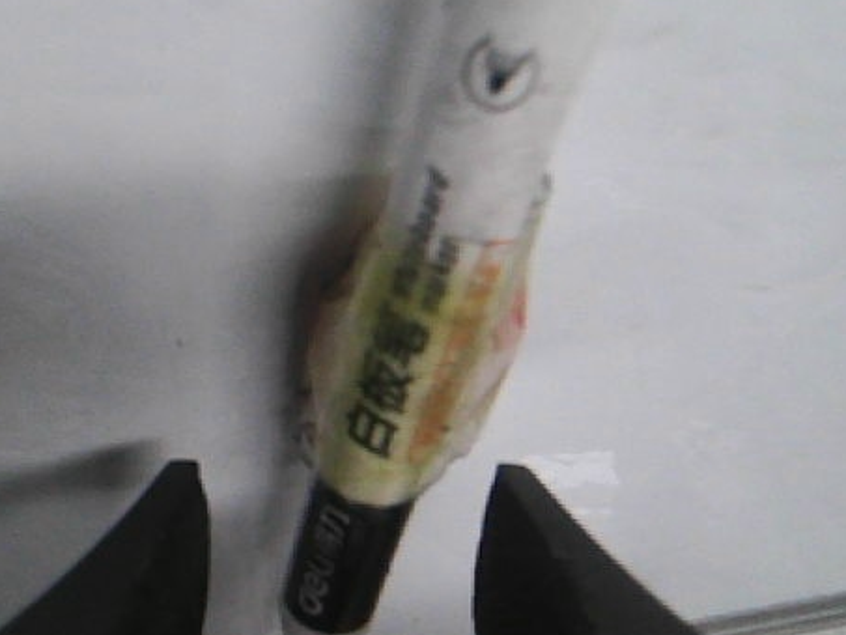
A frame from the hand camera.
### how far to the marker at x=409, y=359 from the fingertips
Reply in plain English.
The marker at x=409, y=359 is located 26 mm from the end effector's fingertips.

